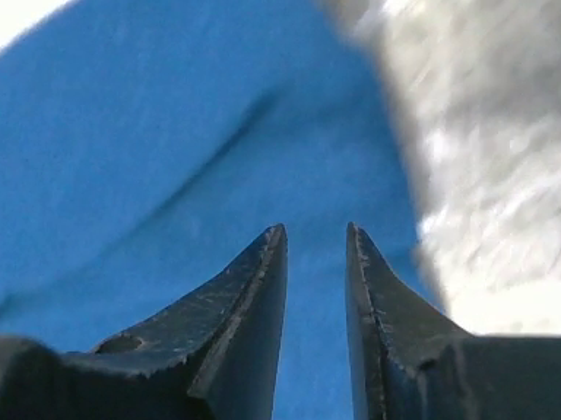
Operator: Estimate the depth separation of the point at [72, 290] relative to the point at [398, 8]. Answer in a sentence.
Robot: Depth difference is 88 millimeters.
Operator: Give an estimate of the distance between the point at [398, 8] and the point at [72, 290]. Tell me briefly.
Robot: Roughly 177 millimeters in a straight line.
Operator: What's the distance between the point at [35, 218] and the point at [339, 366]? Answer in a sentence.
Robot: My estimate is 132 millimeters.
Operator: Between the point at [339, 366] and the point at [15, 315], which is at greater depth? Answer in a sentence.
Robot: The point at [15, 315] is more distant.
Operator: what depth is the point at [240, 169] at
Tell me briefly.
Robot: Roughly 203 millimeters.
